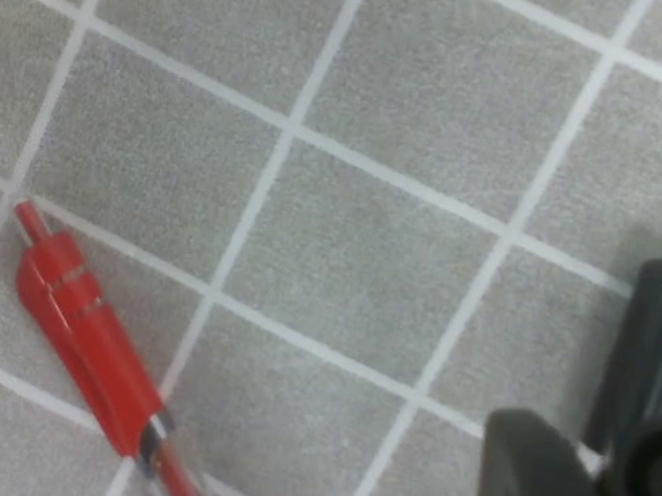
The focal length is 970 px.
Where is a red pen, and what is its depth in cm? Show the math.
Position in the image: (58, 291)
Opposite edges: (121, 455), (173, 426)
Size in pixels = sqrt((173 - 121)^2 + (455 - 426)^2) = 60 px
True size: about 1.3 cm
Depth = focal length * true size / size in pixels = 970 * 1.3 / 60 = 21.0 cm
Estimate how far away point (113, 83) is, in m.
0.205
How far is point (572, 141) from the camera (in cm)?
19.2
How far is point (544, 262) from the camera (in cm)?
19.7
